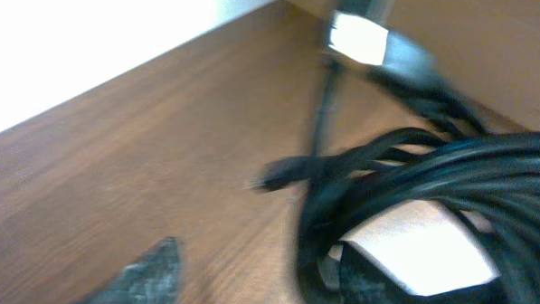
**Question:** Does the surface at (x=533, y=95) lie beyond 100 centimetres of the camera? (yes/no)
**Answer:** no

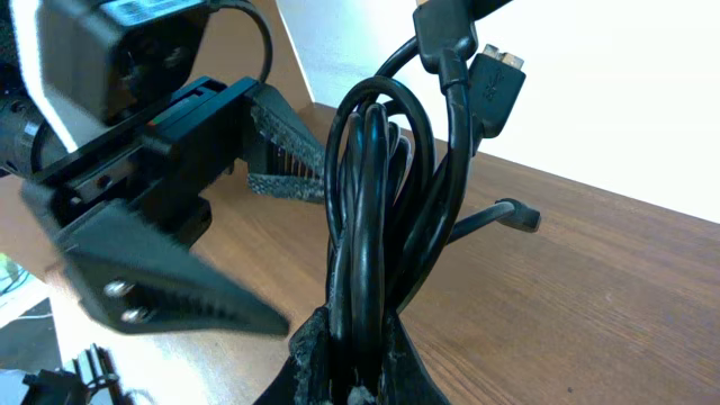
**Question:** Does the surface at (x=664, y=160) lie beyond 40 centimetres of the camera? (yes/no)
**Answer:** yes

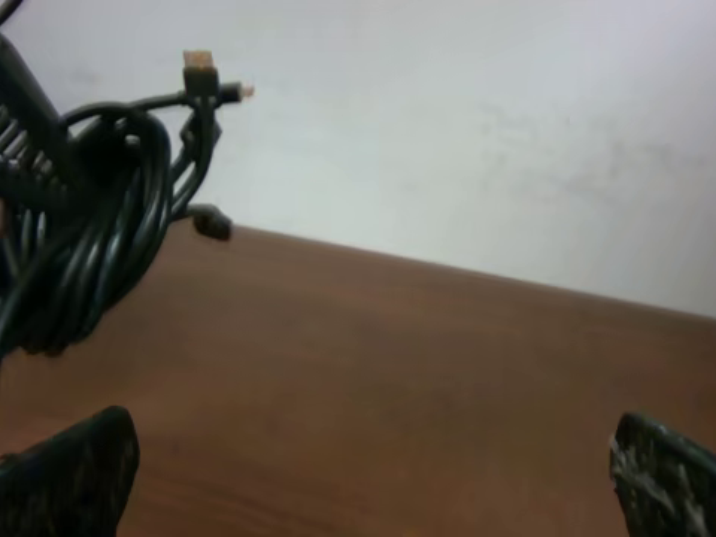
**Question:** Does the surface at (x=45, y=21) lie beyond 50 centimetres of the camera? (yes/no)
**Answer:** yes

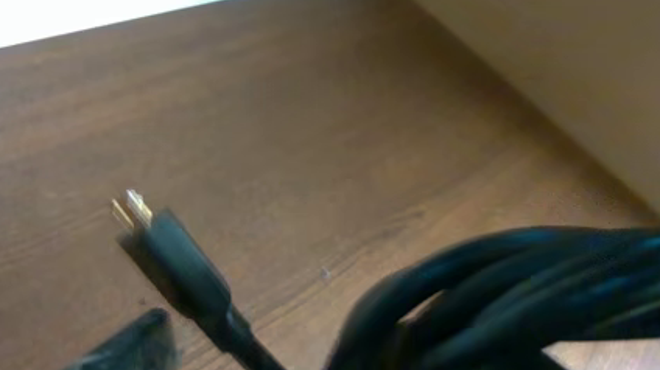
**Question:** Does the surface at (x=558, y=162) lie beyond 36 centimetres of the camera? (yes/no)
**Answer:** yes

